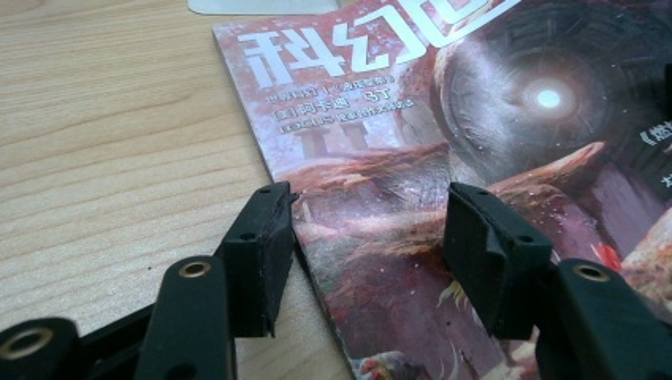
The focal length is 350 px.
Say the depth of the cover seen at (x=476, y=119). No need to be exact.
14 cm
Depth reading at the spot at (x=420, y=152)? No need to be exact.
12 cm
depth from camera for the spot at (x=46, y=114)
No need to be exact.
13 cm
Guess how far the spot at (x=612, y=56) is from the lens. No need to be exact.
14 cm
